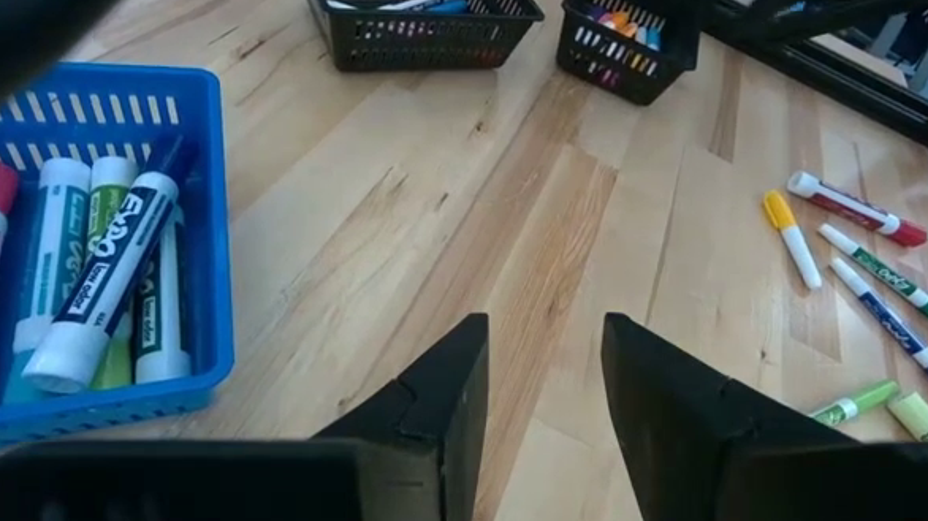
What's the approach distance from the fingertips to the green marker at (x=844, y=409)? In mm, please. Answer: 144 mm
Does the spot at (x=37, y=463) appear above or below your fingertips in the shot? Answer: below
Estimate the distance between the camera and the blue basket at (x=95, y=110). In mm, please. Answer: 225 mm
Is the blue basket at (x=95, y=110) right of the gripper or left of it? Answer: left
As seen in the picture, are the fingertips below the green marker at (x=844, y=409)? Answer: no
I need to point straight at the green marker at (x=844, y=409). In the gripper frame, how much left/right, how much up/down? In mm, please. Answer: 184 mm to the right, 128 mm down
